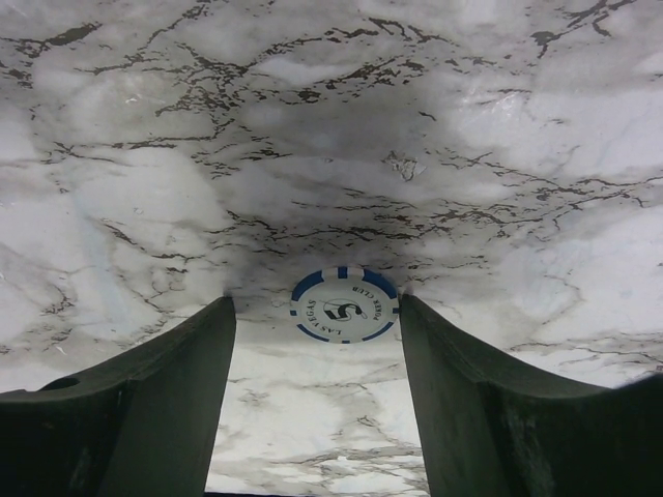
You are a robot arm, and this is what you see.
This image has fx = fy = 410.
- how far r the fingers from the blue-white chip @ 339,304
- About 0.8 cm.
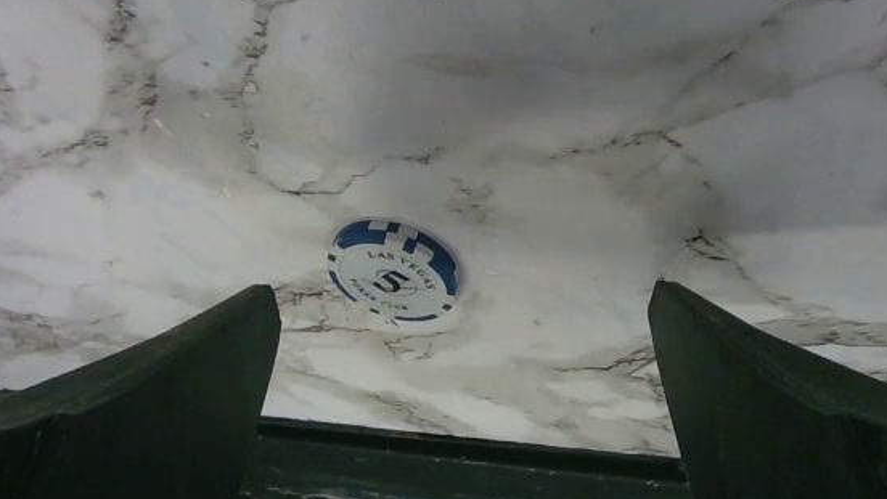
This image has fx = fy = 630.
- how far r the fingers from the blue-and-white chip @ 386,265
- About 4.2 cm.
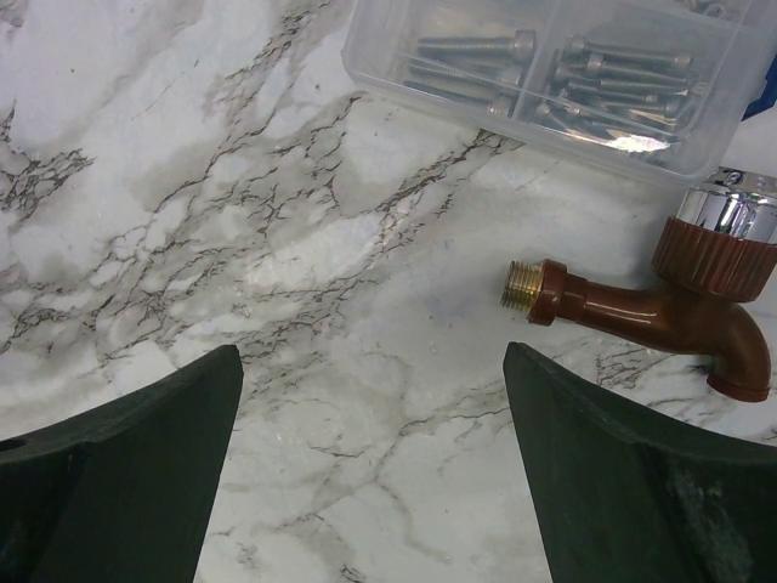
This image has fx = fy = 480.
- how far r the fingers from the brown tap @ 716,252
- About 12.2 cm.
